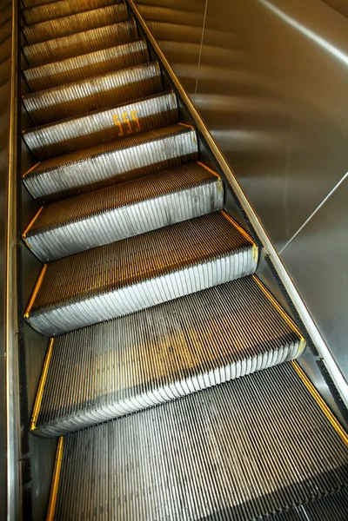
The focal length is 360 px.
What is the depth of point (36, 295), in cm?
144.3
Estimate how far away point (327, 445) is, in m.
1.12
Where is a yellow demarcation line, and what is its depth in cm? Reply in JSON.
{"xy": [42, 385], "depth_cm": 127.5}
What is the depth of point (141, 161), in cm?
187.0
